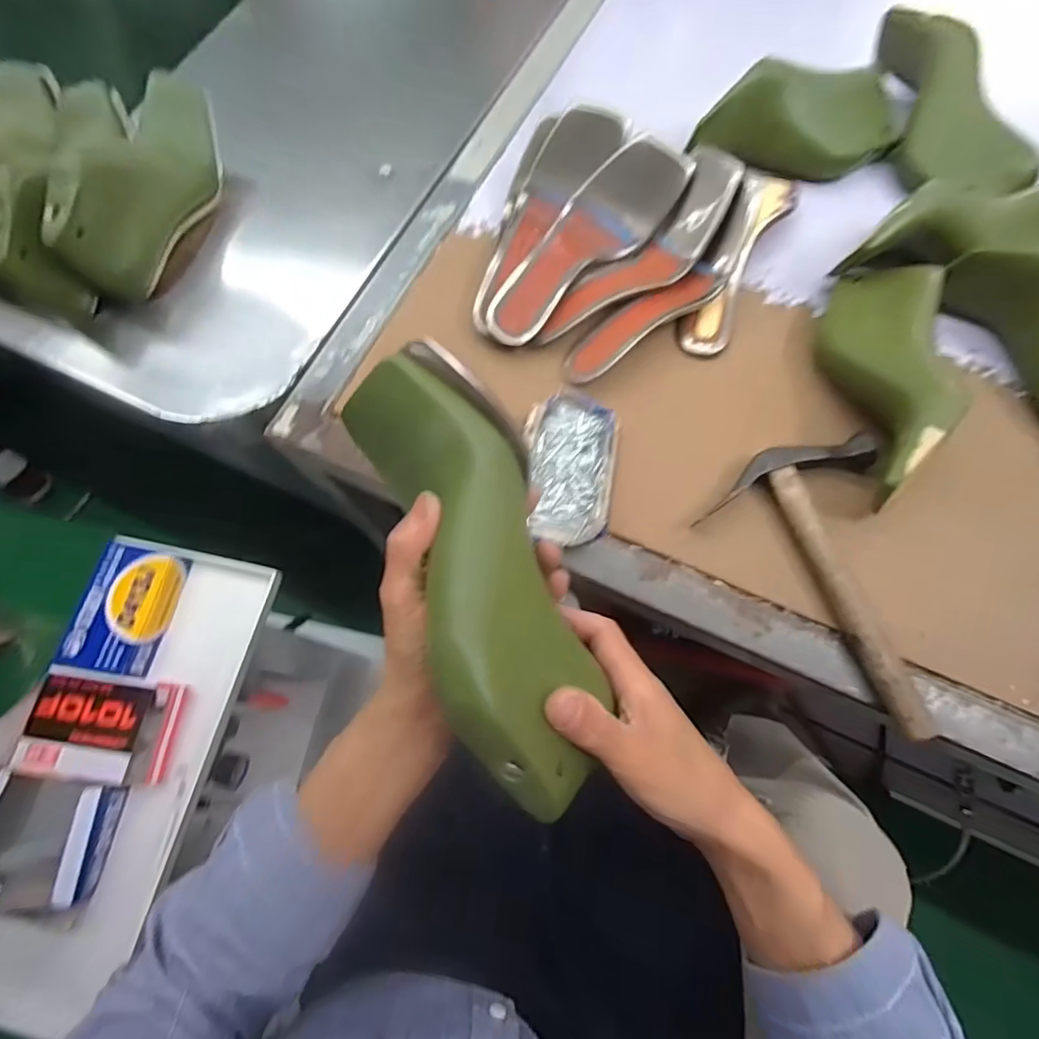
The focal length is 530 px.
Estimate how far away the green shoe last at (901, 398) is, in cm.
43.3
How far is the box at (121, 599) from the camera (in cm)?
51.5
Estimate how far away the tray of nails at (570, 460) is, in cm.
44.3
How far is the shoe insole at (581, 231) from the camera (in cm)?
49.9
